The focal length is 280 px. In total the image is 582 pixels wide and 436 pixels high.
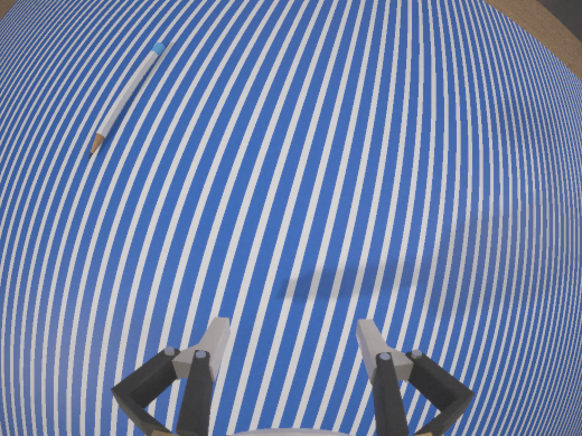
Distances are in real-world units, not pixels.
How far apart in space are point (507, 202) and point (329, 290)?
0.643 feet

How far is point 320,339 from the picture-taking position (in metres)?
0.176

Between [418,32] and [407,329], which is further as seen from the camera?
[418,32]

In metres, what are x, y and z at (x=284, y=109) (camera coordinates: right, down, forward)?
(-0.005, -0.084, 0.205)

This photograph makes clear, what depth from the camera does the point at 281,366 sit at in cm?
16.9

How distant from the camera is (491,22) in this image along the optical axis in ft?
0.925

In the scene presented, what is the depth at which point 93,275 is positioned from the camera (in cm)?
16.5

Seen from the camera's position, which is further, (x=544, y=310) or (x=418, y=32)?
(x=418, y=32)

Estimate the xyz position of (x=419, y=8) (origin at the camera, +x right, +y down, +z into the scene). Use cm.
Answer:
(15.9, -26.4, 25.7)

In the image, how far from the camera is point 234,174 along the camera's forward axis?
190 mm

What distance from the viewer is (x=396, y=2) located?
253 mm

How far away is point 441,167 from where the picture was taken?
21.1cm

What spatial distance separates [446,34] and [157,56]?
1.053 ft

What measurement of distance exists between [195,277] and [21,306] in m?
0.169

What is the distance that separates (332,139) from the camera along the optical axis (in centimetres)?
20.4

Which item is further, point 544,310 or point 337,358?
point 544,310

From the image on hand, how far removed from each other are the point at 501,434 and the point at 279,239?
30.9 centimetres

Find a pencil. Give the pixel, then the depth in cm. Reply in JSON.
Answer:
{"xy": [125, 95], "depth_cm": 18.5}
